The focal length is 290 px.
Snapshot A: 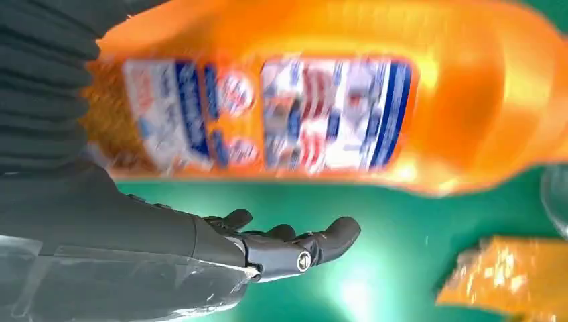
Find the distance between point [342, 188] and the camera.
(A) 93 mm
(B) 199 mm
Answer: B
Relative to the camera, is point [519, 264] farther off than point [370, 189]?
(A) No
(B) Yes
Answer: B
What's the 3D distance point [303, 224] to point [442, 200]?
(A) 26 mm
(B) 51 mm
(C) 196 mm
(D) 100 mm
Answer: D
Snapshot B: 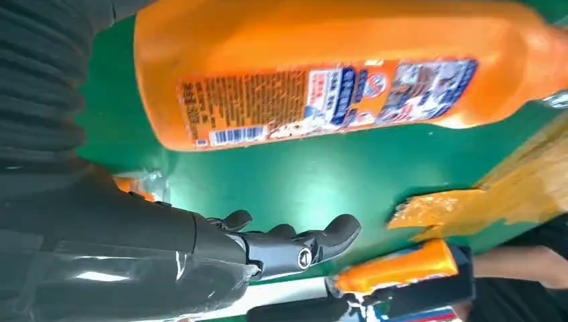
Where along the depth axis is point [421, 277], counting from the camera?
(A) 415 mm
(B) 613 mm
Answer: B
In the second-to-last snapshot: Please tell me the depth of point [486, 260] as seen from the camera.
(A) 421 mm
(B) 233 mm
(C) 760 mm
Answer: B
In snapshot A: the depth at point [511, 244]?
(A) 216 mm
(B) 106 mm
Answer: A
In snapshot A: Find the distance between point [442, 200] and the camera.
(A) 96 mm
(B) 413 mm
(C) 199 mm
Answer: C
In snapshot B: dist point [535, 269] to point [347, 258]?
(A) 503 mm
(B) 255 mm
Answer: A
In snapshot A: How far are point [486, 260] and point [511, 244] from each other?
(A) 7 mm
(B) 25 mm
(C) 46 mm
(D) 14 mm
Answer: B
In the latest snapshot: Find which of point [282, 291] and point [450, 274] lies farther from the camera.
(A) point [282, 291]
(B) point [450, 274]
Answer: A
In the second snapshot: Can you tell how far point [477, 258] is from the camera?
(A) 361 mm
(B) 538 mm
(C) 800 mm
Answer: C
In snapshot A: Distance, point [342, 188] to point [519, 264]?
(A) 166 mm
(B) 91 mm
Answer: A
